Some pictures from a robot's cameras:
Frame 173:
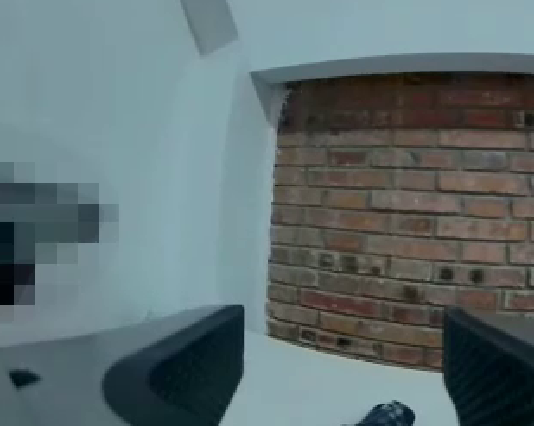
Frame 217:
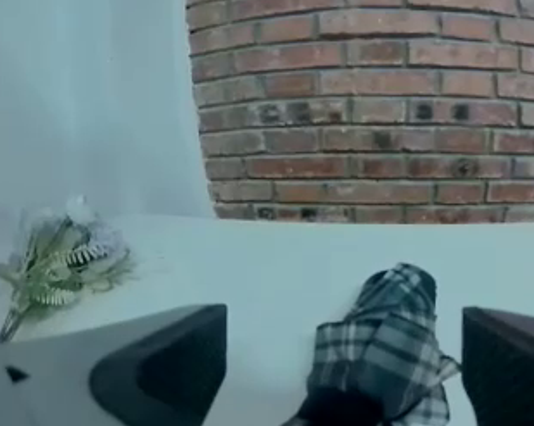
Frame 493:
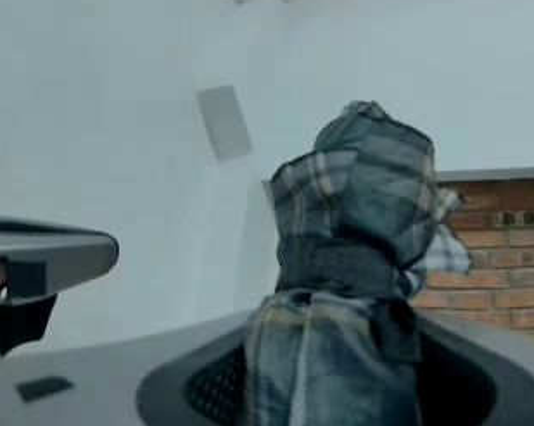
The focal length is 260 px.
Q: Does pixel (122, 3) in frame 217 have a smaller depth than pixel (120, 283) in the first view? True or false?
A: True
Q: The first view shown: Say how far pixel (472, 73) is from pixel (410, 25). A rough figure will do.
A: Approx. 23 cm
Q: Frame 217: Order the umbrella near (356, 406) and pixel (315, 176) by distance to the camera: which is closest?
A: The umbrella near (356, 406)
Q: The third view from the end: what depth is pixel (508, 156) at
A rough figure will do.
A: Approx. 45 cm
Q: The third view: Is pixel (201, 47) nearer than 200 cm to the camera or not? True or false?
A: True
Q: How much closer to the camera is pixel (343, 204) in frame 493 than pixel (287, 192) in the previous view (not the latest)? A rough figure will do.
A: 51 cm
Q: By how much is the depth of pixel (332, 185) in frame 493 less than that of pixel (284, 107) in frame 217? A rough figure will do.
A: 43 cm
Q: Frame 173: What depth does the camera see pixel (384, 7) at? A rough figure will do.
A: Approx. 47 cm
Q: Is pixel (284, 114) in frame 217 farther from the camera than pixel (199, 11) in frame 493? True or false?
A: False
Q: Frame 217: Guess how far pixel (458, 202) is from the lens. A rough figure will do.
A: Approx. 47 cm
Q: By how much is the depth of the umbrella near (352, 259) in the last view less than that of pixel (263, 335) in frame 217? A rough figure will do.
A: 14 cm
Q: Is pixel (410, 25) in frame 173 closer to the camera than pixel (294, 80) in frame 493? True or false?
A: True
